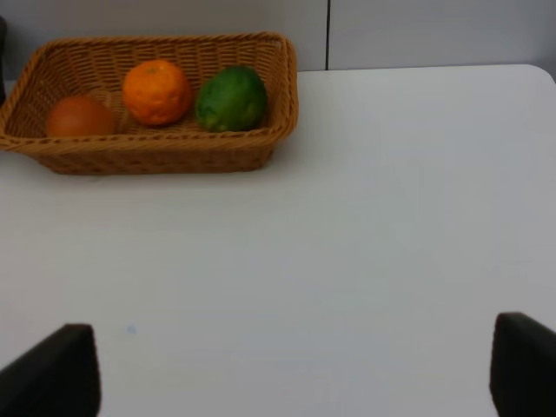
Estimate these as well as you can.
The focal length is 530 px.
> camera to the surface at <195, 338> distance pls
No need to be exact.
About 42 cm.
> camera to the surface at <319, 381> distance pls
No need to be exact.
About 39 cm.
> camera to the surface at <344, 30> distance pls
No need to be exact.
About 62 cm.
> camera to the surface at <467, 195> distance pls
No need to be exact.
About 51 cm.
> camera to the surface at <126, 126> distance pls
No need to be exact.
About 59 cm.
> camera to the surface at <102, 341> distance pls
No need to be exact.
About 42 cm.
